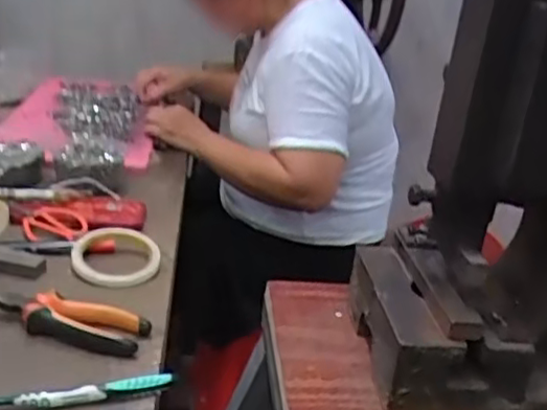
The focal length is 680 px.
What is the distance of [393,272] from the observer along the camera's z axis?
0.755 metres

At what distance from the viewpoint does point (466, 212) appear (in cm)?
64.5

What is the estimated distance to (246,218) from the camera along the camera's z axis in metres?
1.310

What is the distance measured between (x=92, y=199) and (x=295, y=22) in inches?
18.09

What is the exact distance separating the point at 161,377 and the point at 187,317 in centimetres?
80.3

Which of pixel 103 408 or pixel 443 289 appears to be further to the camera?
pixel 443 289

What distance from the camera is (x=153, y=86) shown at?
1477mm

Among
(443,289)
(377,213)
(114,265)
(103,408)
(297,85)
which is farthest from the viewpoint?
(377,213)

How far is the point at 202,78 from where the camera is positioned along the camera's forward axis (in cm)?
161.7

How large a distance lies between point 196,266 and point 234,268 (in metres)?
0.081

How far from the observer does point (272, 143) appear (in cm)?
115.2

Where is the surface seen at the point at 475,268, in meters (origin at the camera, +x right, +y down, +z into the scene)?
(0.188, 0.059, 0.642)

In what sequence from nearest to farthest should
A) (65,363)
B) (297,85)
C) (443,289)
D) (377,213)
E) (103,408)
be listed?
(103,408) → (65,363) → (443,289) → (297,85) → (377,213)

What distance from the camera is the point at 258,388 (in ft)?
2.863

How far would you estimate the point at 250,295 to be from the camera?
140.9cm

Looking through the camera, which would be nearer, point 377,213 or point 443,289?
point 443,289

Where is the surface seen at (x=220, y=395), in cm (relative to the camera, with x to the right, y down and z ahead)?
(-11.3, 40.4, 143.9)

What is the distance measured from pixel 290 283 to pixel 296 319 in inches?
3.08

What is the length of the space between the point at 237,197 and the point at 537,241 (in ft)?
2.173

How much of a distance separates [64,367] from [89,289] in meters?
0.138

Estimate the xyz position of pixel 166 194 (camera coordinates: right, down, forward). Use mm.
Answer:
(-164, -17, 1043)

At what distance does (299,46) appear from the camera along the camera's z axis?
1073mm

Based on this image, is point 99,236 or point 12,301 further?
point 99,236
